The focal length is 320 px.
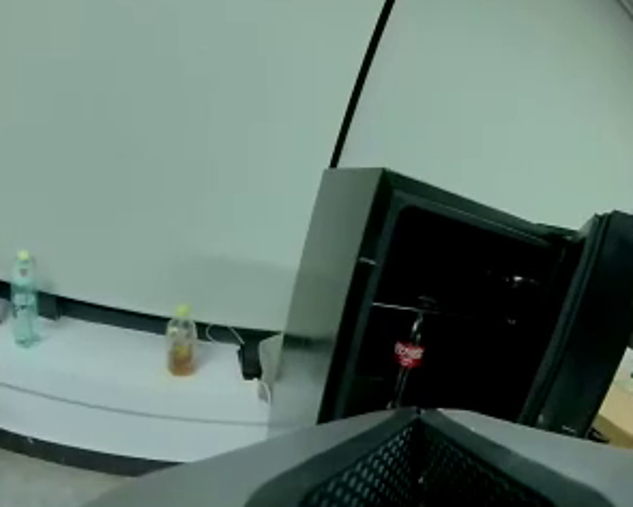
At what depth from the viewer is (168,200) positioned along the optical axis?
0.944 meters

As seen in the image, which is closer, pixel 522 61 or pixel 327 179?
pixel 327 179

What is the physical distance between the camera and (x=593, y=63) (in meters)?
1.047

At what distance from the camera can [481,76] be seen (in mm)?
1012

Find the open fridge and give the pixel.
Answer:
(438, 321)

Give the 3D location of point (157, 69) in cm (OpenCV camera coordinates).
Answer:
(-46.6, -49.5, 84.8)

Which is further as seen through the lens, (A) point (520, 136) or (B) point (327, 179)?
(A) point (520, 136)

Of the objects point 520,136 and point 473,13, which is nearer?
point 473,13

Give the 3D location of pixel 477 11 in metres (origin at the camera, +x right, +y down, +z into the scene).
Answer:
(0.539, -0.929, 0.945)

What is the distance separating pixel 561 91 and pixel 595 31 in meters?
0.478

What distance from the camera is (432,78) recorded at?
99.9cm

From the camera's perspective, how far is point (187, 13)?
81.9 centimetres

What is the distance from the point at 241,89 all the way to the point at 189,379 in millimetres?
828

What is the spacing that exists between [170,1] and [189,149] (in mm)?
432

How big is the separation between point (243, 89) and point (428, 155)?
0.635 metres

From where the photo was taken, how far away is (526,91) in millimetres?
1044

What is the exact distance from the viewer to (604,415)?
2.878ft

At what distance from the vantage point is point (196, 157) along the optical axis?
0.930 meters
